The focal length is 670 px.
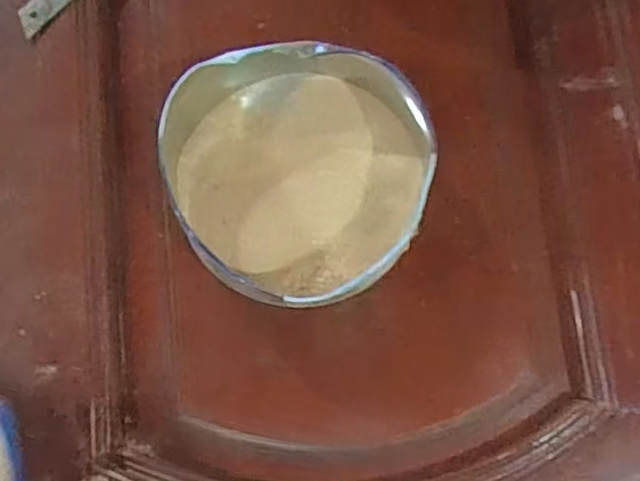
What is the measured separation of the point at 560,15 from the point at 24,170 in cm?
35.5

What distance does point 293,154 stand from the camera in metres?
0.41

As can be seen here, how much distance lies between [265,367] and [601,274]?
0.21 meters

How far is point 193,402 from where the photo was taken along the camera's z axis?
39.5 centimetres

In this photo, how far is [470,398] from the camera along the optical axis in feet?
1.31

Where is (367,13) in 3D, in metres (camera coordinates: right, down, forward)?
(0.032, -0.153, 0.450)

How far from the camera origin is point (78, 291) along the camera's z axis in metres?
0.40

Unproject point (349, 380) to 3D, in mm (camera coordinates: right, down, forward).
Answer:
(17, 83, 398)

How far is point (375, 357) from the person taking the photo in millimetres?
401

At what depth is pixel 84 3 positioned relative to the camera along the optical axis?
1.437 feet

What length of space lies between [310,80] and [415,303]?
15.6 cm

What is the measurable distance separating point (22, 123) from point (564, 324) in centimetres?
35.3

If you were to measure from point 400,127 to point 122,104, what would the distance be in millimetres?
179

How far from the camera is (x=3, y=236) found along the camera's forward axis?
40.1 cm

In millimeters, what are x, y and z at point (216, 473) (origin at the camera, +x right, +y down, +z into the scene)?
(-59, 134, 386)

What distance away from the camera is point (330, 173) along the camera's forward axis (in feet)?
1.34

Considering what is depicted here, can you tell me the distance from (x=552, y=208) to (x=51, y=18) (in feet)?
1.12

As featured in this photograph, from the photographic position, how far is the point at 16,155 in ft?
1.34
